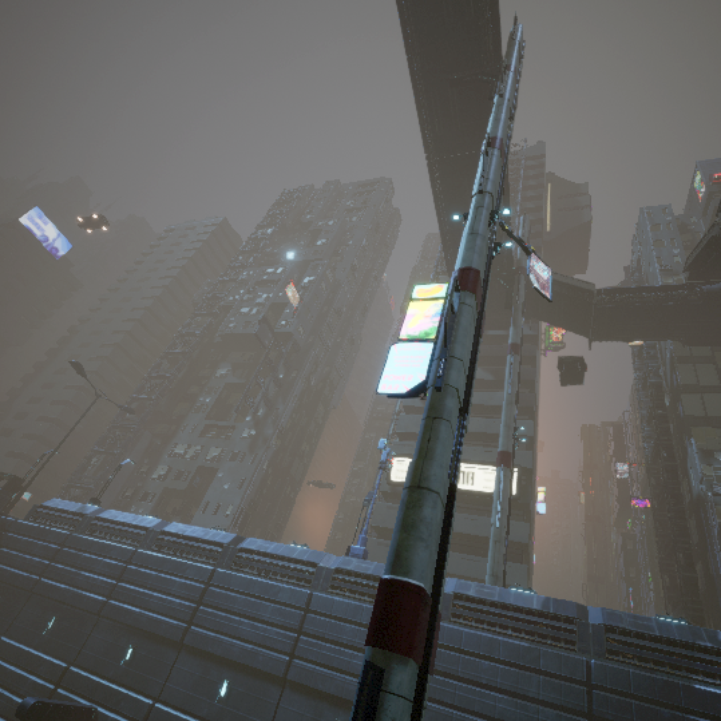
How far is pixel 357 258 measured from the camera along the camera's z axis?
69227 mm

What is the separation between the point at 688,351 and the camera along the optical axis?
3565 cm

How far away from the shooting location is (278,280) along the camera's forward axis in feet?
212

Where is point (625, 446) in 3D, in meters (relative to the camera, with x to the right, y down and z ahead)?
(34.10, 11.08, 54.07)

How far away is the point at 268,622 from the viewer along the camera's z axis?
789 inches

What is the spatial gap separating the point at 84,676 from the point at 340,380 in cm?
4880

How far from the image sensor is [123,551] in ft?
83.1

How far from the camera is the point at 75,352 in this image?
74.3m

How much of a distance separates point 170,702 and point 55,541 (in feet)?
47.5

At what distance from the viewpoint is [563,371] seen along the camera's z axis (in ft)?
115

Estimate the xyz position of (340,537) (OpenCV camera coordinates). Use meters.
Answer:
(-2.99, 26.58, 63.21)

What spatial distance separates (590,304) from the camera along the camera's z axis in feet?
115

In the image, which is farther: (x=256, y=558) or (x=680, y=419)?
(x=680, y=419)

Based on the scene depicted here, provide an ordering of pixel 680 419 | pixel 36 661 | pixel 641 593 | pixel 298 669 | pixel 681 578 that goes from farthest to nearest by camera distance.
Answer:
pixel 641 593
pixel 680 419
pixel 681 578
pixel 36 661
pixel 298 669

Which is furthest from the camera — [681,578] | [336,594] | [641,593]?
[641,593]

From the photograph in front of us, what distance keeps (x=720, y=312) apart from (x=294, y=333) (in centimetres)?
4234

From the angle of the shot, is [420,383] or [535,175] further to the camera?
[535,175]

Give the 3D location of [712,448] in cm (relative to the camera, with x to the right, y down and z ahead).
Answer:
(2505, 632, 2978)

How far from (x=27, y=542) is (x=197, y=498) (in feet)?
65.8

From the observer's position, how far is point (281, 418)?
49.9 m

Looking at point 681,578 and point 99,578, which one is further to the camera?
point 681,578

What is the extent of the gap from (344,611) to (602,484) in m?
71.3

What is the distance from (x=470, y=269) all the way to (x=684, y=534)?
2784 centimetres
